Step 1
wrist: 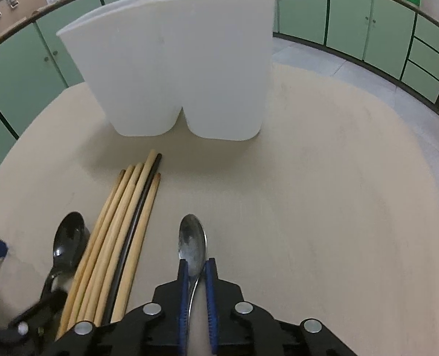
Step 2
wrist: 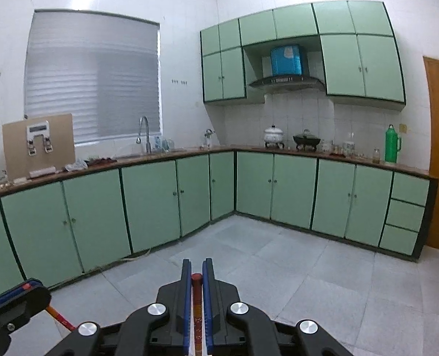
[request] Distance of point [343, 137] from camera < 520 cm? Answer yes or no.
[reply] Yes.
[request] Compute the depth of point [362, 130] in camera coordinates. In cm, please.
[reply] 201.3 cm.
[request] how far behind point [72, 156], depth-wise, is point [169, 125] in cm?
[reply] 107.1 cm.
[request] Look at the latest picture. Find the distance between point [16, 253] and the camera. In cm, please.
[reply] 88.3 cm.
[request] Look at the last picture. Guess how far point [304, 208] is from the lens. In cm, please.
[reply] 207.6 cm.
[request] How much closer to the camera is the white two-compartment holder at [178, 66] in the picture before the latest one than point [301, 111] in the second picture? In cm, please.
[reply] 230.7 cm.
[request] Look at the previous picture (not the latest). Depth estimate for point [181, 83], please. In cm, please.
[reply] 15.0 cm.
